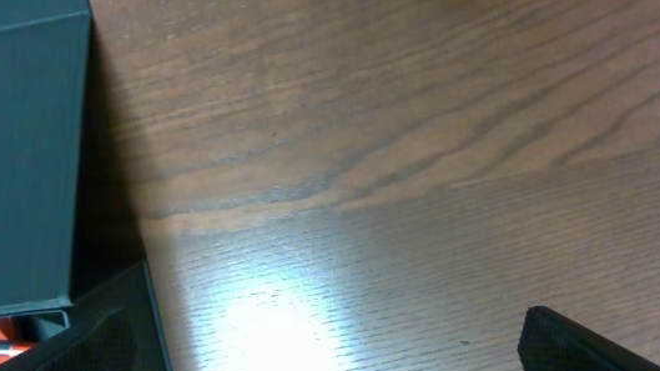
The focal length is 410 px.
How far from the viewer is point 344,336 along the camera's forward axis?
0.284 m

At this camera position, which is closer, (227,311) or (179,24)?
(179,24)

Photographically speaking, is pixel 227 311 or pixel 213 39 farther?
pixel 227 311

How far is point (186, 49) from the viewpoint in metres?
0.262

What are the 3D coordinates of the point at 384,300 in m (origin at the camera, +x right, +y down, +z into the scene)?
(0.038, 0.079, 0.279)

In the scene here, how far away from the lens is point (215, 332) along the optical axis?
28.7 cm

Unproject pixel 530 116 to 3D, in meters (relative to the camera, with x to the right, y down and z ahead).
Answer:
(0.128, -0.044, 0.260)

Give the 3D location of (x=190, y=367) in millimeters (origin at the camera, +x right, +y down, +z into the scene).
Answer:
(-102, 133, 291)

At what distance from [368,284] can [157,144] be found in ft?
0.563

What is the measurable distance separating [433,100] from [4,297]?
265mm

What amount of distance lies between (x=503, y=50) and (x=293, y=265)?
19.4cm

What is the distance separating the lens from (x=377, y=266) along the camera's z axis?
27.6 centimetres

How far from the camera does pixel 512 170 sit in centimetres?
26.4

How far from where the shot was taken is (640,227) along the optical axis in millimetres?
266

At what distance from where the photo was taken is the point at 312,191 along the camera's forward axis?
10.67 inches

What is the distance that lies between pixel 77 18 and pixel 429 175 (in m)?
0.251

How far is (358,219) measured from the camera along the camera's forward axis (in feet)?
0.894

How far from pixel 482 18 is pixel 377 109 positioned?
0.085 m

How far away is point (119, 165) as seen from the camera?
0.897 feet

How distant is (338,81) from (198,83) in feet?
0.300
